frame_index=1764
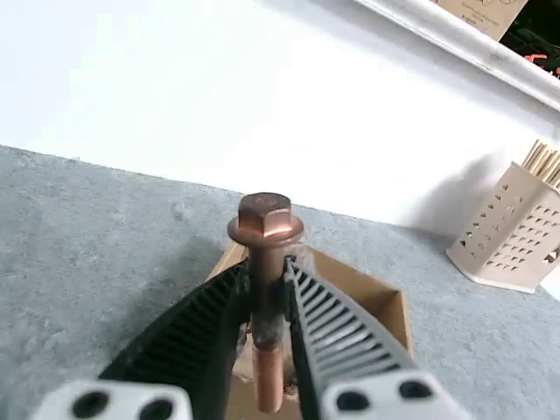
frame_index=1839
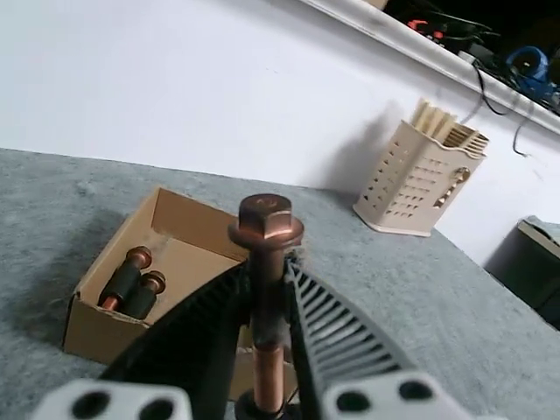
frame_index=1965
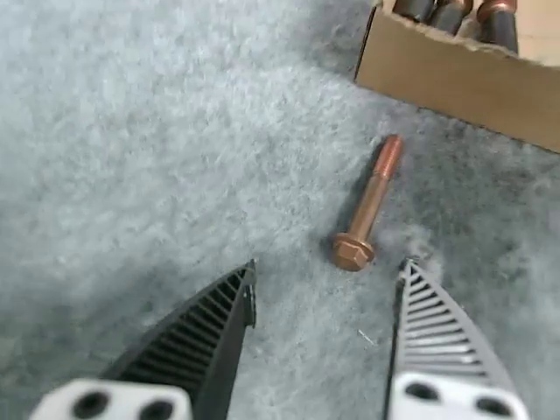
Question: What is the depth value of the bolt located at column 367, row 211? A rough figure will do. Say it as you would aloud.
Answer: Seventeen centimetres.

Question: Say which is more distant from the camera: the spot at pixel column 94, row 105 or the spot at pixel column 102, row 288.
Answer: The spot at pixel column 94, row 105.

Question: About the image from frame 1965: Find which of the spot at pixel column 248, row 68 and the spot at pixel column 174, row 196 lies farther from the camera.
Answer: The spot at pixel column 248, row 68.

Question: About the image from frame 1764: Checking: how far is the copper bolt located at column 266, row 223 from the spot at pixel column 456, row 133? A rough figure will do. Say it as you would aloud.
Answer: Fifty-five centimetres.

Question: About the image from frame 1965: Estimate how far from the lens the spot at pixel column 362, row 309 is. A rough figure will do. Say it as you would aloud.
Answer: Seventeen centimetres.

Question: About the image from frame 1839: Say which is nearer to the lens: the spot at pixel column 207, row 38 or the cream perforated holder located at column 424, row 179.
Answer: The spot at pixel column 207, row 38.

